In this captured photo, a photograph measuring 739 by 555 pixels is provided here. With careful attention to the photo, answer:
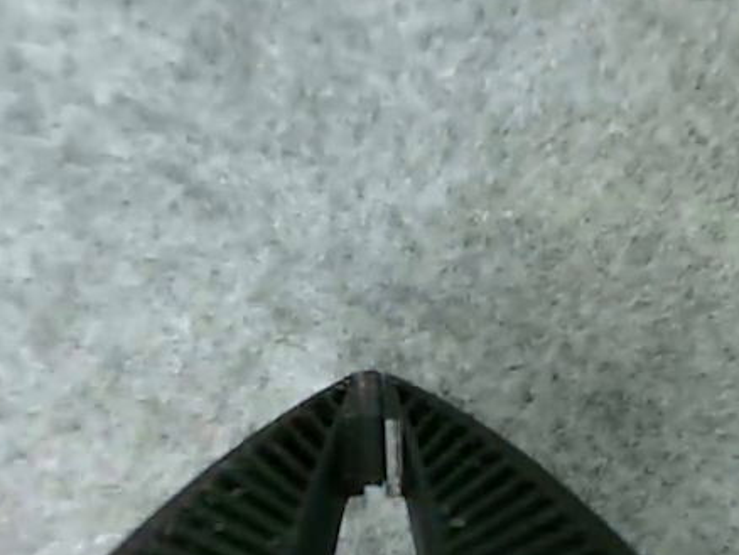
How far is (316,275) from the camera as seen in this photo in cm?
13.0

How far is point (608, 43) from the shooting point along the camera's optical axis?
4.90 inches

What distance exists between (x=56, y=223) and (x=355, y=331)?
52 mm

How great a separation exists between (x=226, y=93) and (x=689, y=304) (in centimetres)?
8.7

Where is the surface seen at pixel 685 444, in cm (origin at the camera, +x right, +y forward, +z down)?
(5.8, 14.0, 3.1)

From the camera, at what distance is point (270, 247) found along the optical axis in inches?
5.10

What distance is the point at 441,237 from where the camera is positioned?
0.427 ft

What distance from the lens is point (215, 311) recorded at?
130 millimetres

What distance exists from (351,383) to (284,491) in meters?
0.032

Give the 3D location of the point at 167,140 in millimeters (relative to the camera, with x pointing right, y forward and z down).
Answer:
(-32, 125, -22)

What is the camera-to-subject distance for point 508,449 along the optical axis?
108 mm

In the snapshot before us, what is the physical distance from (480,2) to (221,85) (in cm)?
4.3

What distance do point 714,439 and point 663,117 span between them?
60 mm

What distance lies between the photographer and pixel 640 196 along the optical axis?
130 mm

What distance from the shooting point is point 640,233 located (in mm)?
131

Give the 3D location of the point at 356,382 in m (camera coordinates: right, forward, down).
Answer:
(-0.002, 0.130, 0.018)

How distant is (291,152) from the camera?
0.126 m

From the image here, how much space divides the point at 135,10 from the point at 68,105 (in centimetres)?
1.8
